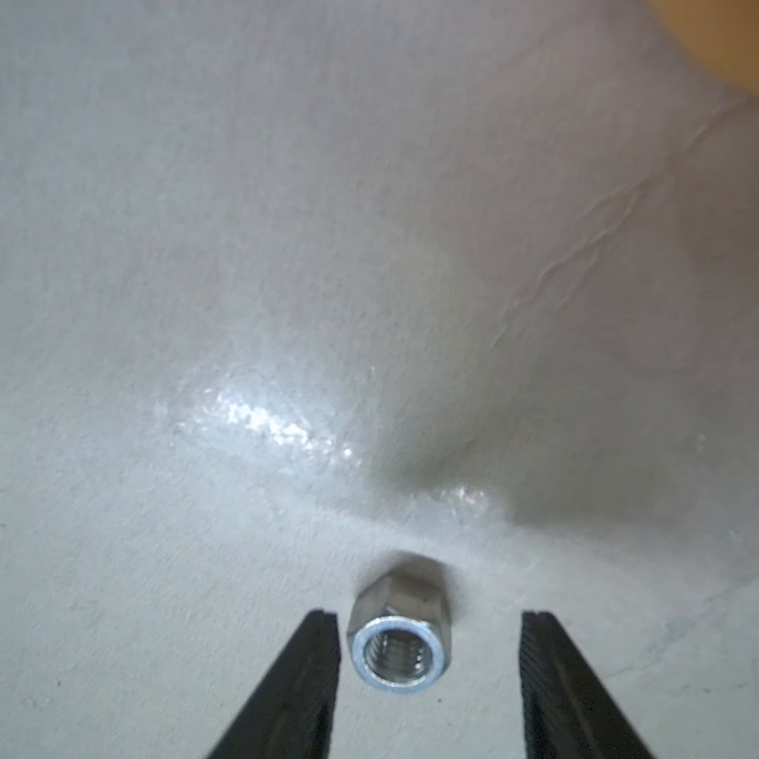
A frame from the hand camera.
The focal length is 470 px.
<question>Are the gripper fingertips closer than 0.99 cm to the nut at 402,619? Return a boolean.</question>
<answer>False</answer>
